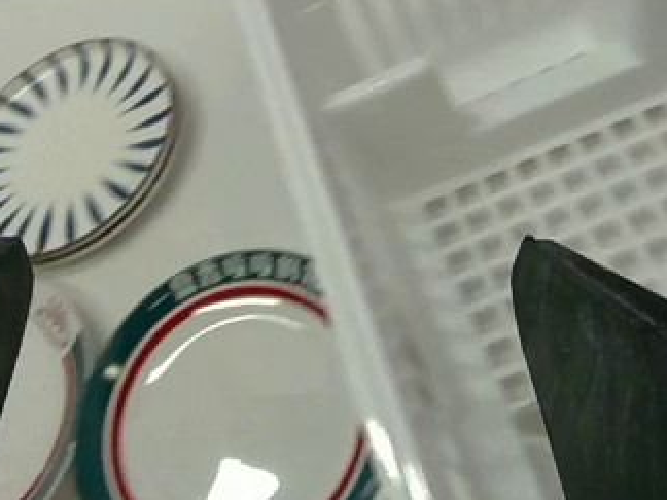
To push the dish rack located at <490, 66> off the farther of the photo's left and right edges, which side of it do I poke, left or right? Right
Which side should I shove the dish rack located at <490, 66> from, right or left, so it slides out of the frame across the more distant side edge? Right
